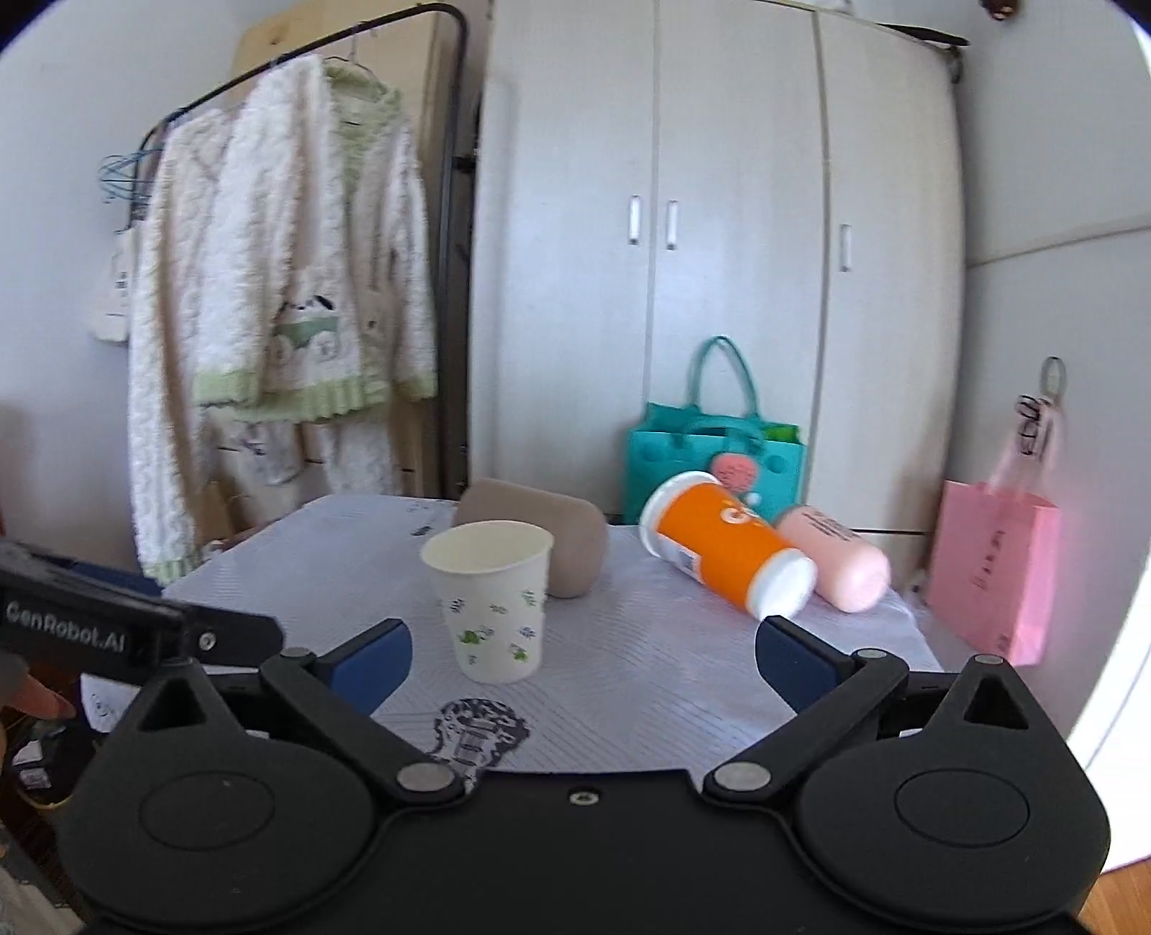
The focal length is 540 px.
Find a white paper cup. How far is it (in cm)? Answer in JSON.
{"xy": [489, 569], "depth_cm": 26.0}
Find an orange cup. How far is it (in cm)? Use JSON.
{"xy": [693, 523], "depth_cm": 40.9}
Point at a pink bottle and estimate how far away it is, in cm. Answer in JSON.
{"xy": [853, 582], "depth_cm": 37.1}
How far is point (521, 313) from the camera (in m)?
0.977
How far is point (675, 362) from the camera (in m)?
0.981
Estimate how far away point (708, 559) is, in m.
0.391
